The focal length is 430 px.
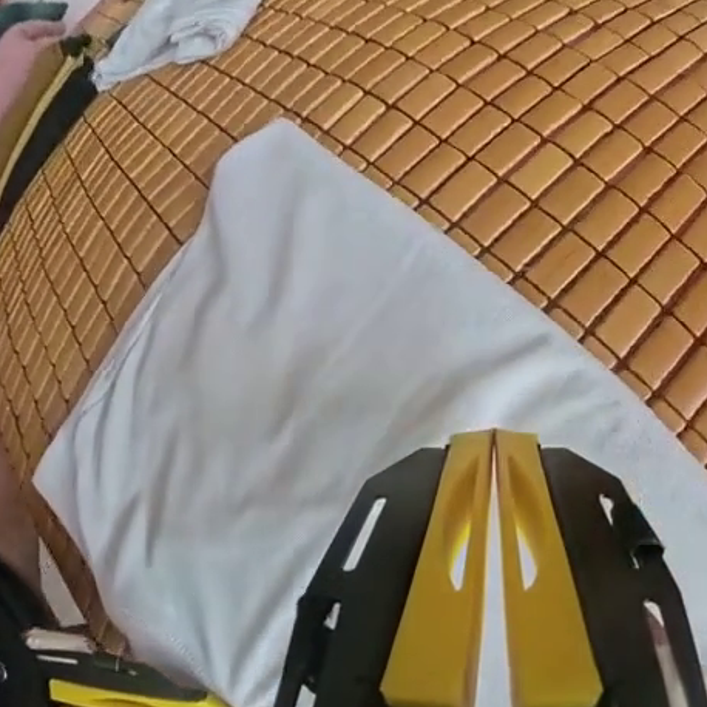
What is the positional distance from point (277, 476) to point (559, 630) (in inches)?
7.44

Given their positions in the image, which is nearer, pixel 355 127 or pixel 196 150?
pixel 355 127

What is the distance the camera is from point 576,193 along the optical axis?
0.21 m

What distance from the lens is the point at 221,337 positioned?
10.13 inches

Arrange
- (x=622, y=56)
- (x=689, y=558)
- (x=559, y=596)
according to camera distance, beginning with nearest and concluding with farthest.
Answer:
(x=559, y=596)
(x=689, y=558)
(x=622, y=56)

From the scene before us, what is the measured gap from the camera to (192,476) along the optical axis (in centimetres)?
24.9

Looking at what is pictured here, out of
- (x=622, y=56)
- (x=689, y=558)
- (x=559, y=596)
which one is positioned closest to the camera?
(x=559, y=596)

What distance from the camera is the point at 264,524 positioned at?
0.736 feet

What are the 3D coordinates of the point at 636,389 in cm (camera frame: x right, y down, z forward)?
(13.2, 1.3, 17.4)

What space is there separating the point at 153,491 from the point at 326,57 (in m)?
0.32

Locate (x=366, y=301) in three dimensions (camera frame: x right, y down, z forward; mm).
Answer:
(6, -27, 227)

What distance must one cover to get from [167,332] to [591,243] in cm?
25.3

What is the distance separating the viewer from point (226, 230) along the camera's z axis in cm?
26.9

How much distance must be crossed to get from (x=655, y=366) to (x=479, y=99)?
19.0 centimetres

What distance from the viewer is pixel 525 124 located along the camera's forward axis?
0.23m

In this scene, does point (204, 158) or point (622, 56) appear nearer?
point (622, 56)

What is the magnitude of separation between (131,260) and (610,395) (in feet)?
1.08

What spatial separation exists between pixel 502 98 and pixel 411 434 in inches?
8.17

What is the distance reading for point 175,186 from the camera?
31.7 centimetres

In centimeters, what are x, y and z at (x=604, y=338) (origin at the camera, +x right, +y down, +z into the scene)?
(11.9, -1.1, 18.5)

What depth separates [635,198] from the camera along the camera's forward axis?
194mm

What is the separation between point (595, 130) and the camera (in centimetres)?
21.1
